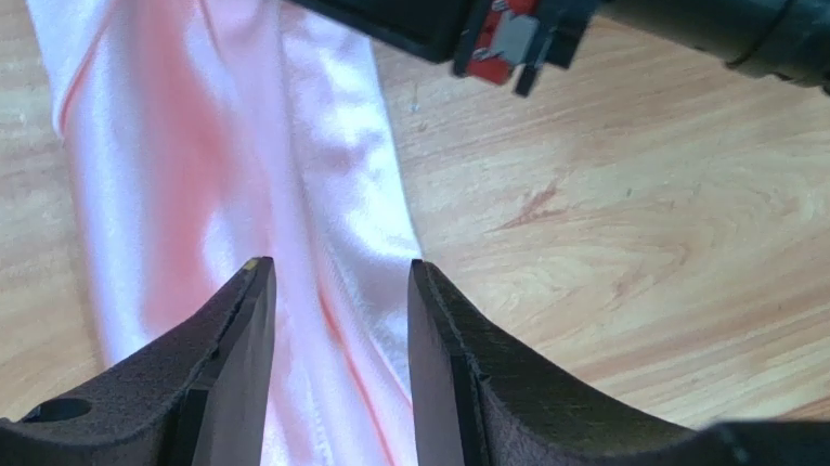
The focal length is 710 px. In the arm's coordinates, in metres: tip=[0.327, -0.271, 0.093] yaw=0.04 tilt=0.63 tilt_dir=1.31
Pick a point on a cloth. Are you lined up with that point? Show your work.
Cloth: pixel (221, 117)
Going straight down, the gripper lands at: (290, 180)
Offset right in the image ≈ -0.020 m
Offset up in the image ≈ 0.021 m
Image right, in the arm's axes = (cos(yaw), sin(yaw)) = (cos(0.04), sin(0.04)) = (0.999, 0.040)
Image up, in the arm's axes = (-sin(yaw), cos(yaw)) = (-0.040, 0.999)
Move = offset right · image right + offset up · image up = -0.020 · (0.999, 0.040) + 0.021 · (-0.040, 0.999) = (-0.021, 0.020) m
Target = tip + move = (0.327, -0.271) + (-0.021, 0.020) = (0.306, -0.251) m
Length of the move = √((-0.021)² + 0.020²) = 0.029 m
Lined up (within 0.02 m)? 0.029 ≥ 0.02, so no
